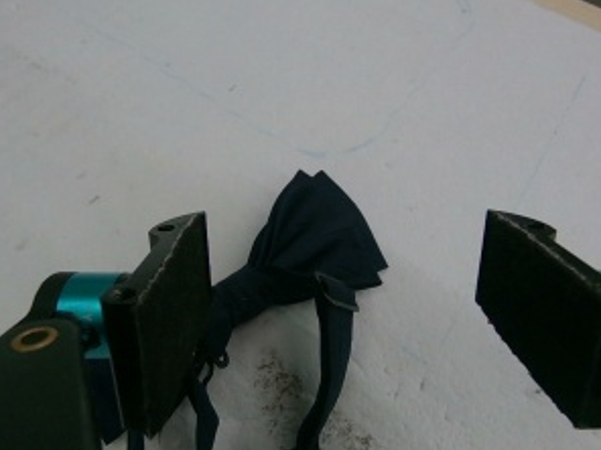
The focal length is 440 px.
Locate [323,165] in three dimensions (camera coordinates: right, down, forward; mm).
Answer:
(11, -28, 206)

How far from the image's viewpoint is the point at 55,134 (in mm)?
203

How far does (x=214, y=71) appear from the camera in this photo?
0.232 metres

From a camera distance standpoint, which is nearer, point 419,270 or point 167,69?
point 419,270

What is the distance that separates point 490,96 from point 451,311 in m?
0.131

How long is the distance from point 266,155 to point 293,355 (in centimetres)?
9.3

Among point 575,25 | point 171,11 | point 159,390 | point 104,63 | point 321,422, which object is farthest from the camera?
point 575,25

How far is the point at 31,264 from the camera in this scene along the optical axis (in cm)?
16.9

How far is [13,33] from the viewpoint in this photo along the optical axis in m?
0.236

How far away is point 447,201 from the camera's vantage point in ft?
0.659

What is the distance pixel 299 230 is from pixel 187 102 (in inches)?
3.96

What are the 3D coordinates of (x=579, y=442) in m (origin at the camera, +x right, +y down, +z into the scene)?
(0.097, 0.076, 0.153)

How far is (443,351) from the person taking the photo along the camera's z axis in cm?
16.5

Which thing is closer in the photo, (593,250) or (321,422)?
(321,422)

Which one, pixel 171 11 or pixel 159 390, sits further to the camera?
pixel 171 11

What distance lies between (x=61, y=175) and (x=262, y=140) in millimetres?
90

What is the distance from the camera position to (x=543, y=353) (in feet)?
0.279

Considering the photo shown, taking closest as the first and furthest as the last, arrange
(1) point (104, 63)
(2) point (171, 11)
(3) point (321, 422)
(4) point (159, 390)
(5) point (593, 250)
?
(4) point (159, 390) → (3) point (321, 422) → (5) point (593, 250) → (1) point (104, 63) → (2) point (171, 11)

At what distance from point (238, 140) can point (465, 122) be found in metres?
0.117

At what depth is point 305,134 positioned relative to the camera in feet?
0.703

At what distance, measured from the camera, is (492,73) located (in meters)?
0.249

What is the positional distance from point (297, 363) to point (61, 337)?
0.106m

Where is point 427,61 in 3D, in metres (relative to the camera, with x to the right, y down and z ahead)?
(0.072, -0.093, 0.250)
